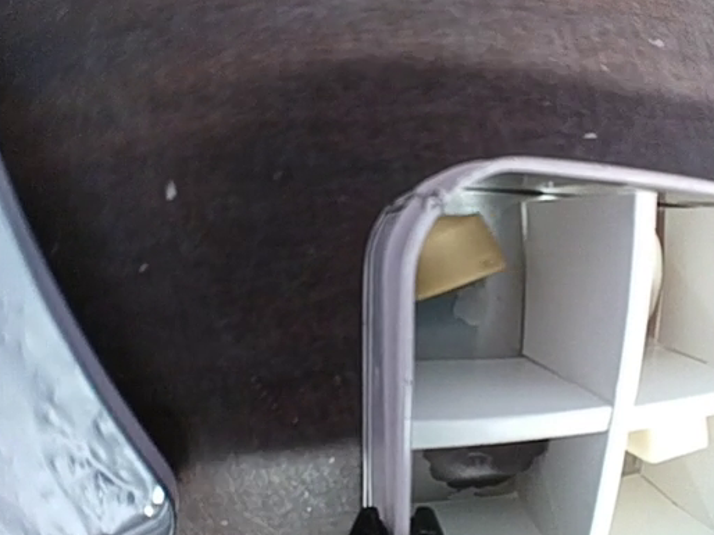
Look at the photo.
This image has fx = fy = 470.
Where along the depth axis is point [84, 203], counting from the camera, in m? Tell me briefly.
From the lens, point [84, 203] is about 0.114 m away.
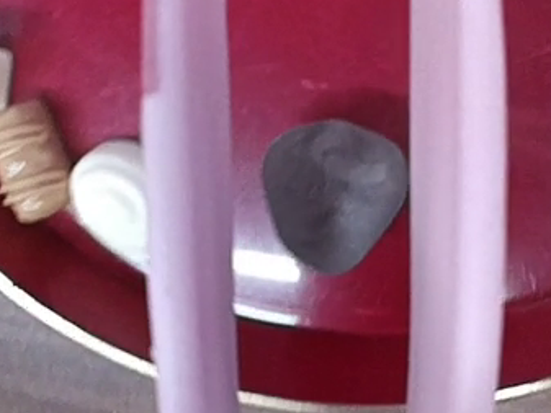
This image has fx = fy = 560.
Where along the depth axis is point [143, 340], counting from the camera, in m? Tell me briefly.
From the lens, point [143, 340] is about 0.137 m away.
